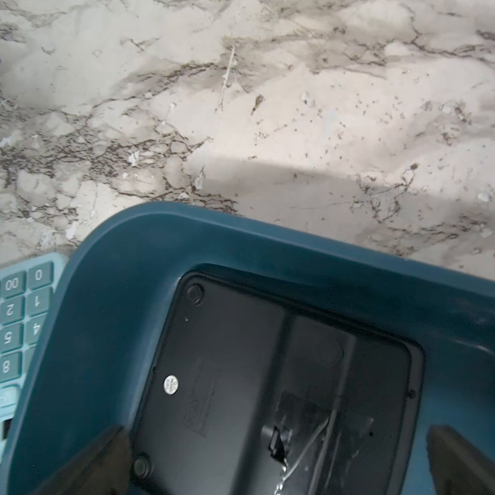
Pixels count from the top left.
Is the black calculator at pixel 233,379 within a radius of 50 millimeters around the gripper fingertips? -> no
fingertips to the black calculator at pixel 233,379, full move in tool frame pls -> left 20 millimeters, down 30 millimeters, forward 57 millimeters
